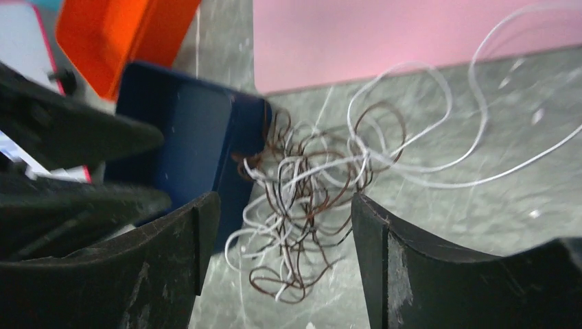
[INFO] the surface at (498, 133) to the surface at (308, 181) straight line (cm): 16
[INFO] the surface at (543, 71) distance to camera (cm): 20
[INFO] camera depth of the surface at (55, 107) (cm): 17
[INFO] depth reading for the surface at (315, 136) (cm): 29
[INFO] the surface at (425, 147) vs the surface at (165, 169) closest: surface at (425, 147)
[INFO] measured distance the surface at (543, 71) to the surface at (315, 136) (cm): 18
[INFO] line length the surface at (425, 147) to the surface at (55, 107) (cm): 25
